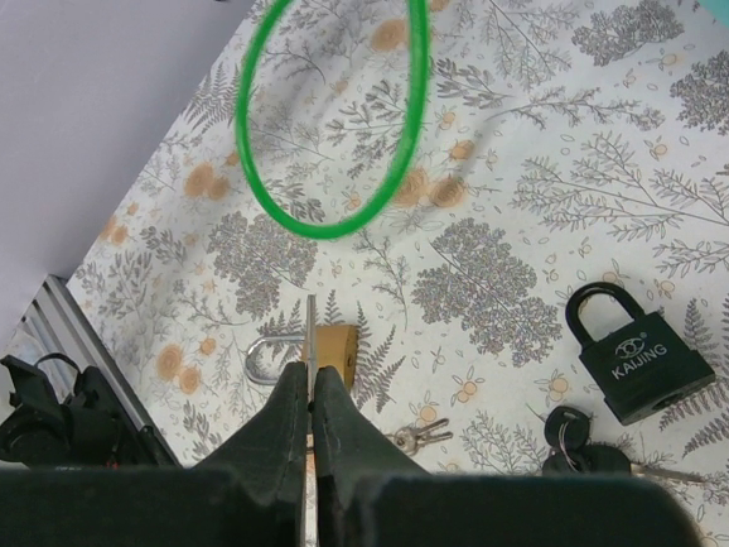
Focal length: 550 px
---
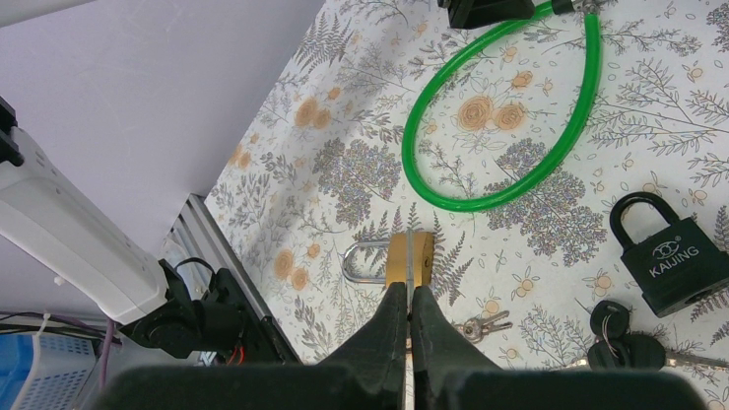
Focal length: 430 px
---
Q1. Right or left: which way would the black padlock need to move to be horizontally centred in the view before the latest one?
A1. Left.

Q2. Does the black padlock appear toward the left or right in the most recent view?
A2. Right.

